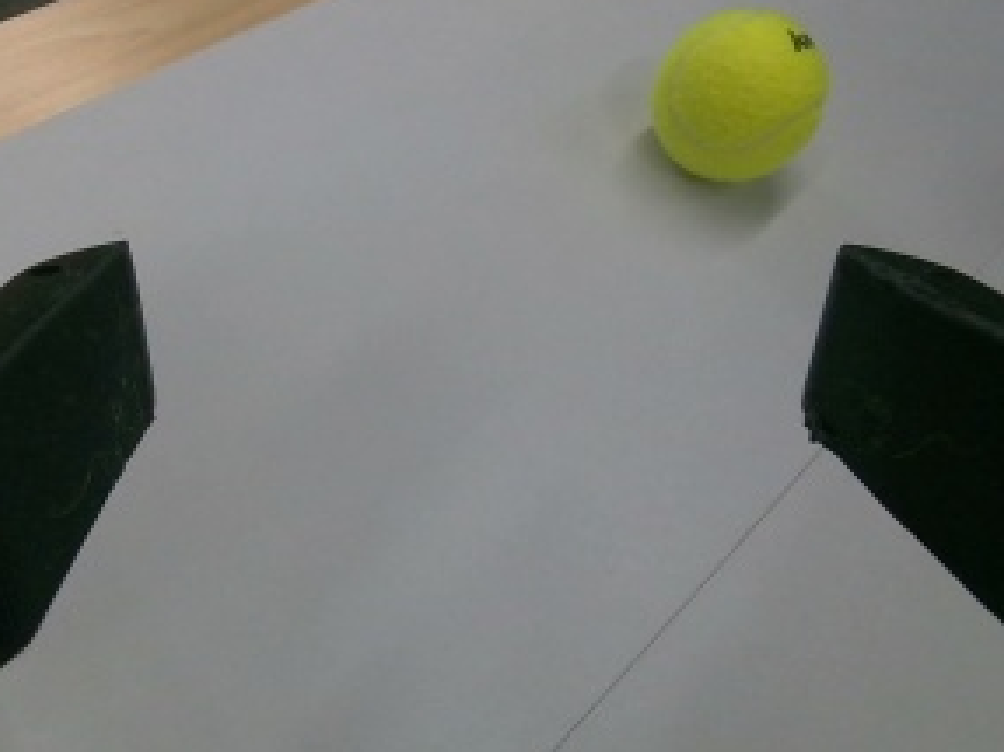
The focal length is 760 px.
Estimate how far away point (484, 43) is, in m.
0.364
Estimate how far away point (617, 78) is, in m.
0.359
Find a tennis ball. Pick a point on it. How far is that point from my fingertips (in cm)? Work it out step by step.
Where the fingertips would meet: pixel (463, 313), depth ≈ 10.8 cm
Tennis ball: pixel (743, 75), depth ≈ 27.8 cm
Ahead = object depth − fingertip depth = 27.8 − 10.8 = 17.0 cm
Right of the fingertips ≈ 11.1 cm
Down from the fingertips ≈ -9.5 cm
Straight-line distance = √(ahead² + right² + down²) = √(17.0² + 11.1² + (-9.5)²) = 22.4 cm
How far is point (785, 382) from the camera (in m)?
0.275
